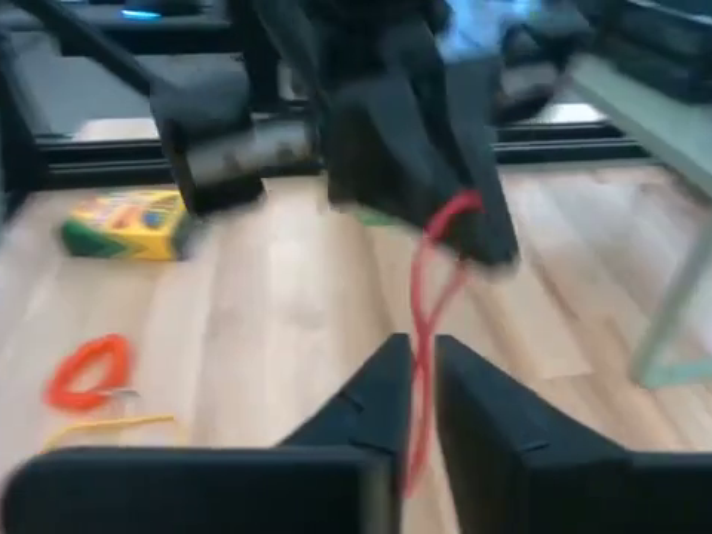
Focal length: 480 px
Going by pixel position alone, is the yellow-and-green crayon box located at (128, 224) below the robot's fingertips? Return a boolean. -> False
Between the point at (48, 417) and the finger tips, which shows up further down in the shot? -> The point at (48, 417)
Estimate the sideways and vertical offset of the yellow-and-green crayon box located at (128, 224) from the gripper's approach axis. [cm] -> left by 23 / down by 5
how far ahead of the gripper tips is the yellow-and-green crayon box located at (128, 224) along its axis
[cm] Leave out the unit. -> 31
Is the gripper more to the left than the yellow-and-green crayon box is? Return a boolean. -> False
